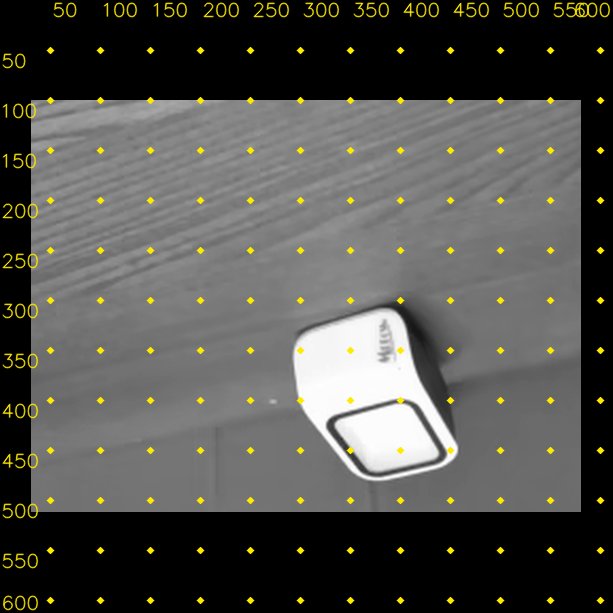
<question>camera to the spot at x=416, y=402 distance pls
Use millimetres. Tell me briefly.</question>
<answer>Looks like 476 mm.</answer>
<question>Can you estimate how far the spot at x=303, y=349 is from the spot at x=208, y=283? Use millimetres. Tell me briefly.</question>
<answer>About 91 mm, straight-line.</answer>
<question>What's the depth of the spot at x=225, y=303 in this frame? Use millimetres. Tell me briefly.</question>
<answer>Estimated at 479 mm.</answer>
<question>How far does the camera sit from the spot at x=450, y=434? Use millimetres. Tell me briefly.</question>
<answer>499 mm, roughly.</answer>
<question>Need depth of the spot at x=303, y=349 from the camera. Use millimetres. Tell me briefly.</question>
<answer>That's 505 mm.</answer>
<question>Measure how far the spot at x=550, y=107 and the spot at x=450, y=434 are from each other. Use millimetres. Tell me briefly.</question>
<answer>Estimated: 256 mm.</answer>
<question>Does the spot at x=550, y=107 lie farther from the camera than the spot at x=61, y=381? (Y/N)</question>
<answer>N</answer>
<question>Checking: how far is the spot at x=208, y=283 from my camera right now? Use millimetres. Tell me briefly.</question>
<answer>Roughly 456 mm from the viewpoint.</answer>
